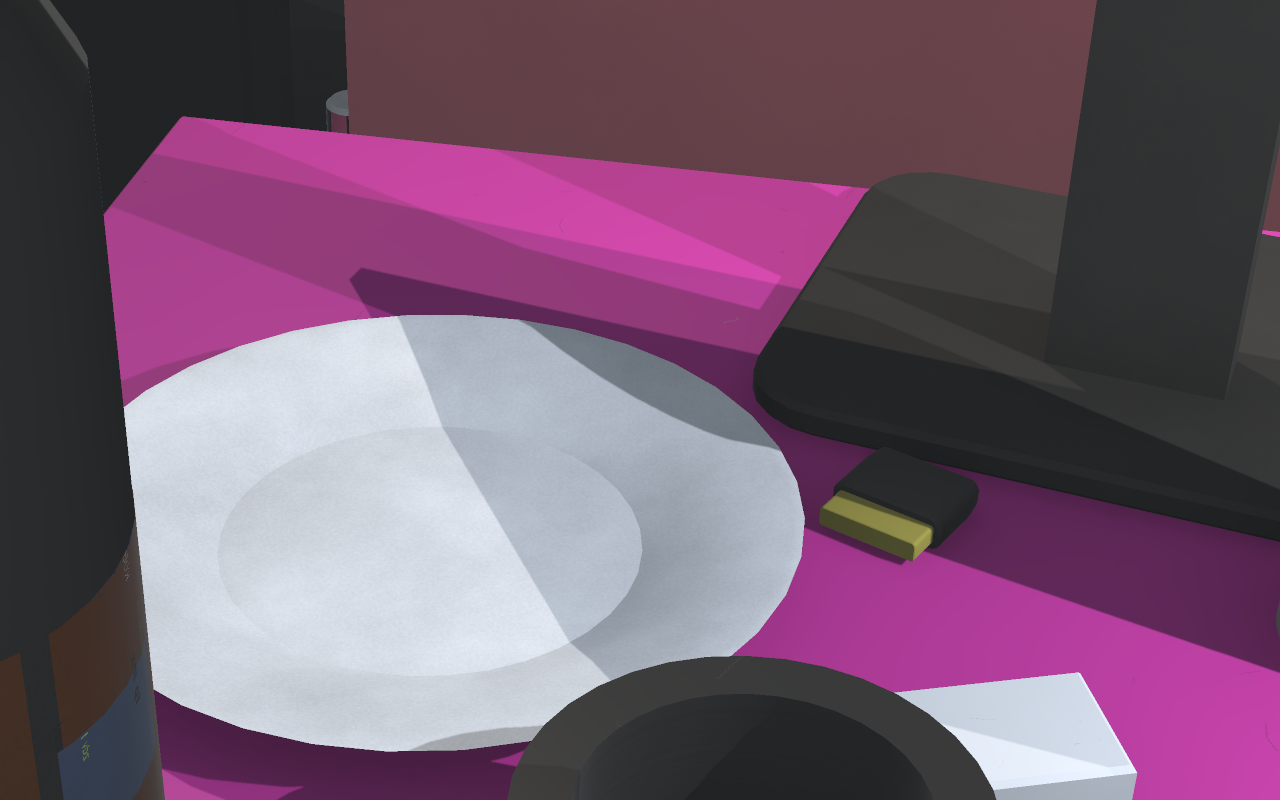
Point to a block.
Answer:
(1035,737)

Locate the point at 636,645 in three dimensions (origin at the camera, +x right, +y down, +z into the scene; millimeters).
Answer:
(-1, 62, 581)

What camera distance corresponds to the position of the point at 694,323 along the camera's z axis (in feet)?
2.424

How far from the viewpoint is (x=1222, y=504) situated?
2.120 feet

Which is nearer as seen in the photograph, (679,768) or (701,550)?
(679,768)

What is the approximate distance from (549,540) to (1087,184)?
0.190 m

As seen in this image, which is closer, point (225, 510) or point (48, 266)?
point (48, 266)

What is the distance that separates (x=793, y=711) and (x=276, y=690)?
5.20 inches

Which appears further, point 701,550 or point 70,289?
point 701,550

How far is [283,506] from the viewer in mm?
639

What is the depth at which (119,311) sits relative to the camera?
2.407 ft

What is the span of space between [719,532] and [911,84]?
0.496 metres

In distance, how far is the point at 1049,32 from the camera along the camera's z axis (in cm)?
104.6

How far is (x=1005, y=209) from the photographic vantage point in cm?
79.1

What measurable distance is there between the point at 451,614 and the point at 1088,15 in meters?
0.555

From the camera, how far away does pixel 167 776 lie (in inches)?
21.67

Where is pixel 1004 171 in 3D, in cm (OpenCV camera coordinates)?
(17.2, -10.8, 108.6)

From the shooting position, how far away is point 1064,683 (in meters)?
0.555
